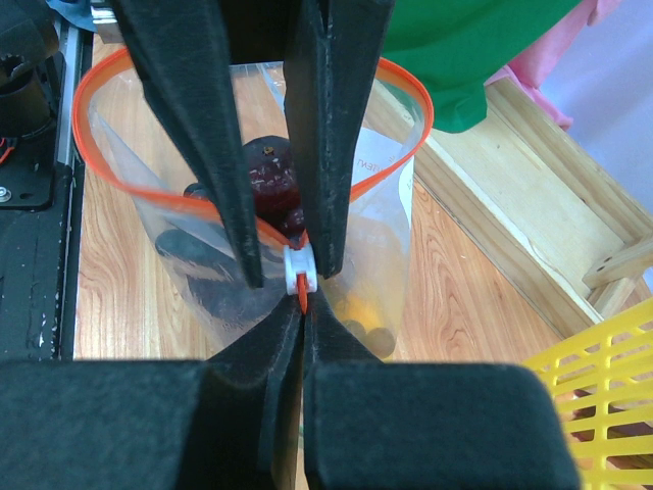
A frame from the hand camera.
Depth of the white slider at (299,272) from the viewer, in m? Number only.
0.130
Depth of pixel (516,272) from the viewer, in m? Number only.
0.469
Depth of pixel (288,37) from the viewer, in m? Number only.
0.122
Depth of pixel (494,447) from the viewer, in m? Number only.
0.030
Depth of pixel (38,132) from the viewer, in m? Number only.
0.380
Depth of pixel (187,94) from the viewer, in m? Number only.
0.086
